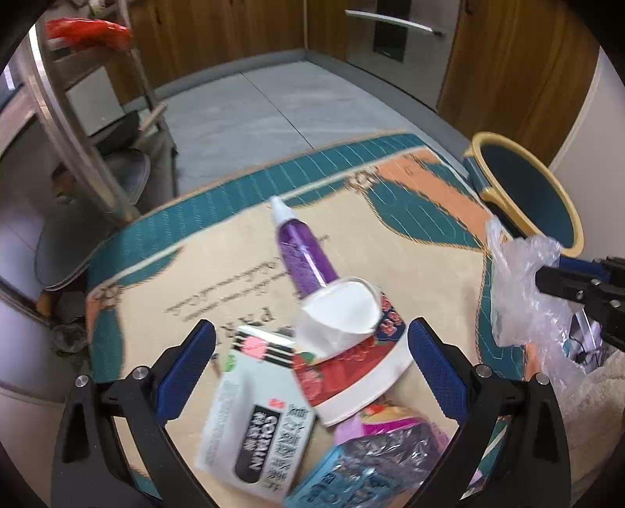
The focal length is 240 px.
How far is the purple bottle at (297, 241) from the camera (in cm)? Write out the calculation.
Actual size: about 3.1 cm
Edge pixels: (280, 251), (313, 233)
Size in the image = sqrt((313 - 280)^2 + (251 - 233)^2) = 38 px
Depth = focal length * actual size / size in the image = 240 * 3.1 / 38 = 19.6 cm
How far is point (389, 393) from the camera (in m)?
0.157
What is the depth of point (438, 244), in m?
0.221
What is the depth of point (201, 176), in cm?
61.8
